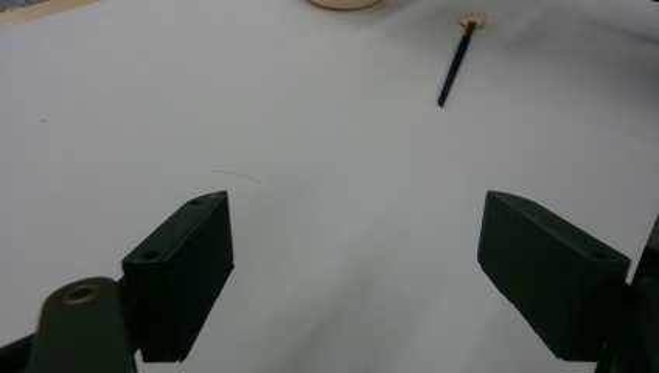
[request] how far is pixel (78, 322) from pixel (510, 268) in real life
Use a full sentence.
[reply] A straight line from pixel (510, 268) to pixel (78, 322) would be 9.4 cm long.
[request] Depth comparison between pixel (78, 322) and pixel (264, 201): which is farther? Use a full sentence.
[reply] Of pixel (78, 322) and pixel (264, 201), the one with the larger depth is pixel (264, 201).
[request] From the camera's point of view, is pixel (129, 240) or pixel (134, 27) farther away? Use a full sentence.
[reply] Given pixel (134, 27) and pixel (129, 240), the farther one from the lens is pixel (134, 27).
